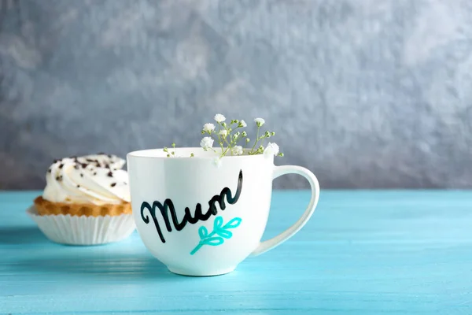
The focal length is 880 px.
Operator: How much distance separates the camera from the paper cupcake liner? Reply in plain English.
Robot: Estimated at 64.4cm.
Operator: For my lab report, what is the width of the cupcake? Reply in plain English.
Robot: Just about 7.6cm.
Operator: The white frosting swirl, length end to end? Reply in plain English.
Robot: Maybe 6.3cm.
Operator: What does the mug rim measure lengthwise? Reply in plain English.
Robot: Looks like 9.5cm.
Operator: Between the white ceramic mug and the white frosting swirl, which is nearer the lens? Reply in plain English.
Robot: I'd say the white ceramic mug.
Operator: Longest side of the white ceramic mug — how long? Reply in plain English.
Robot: Around 11.3cm, longest side.
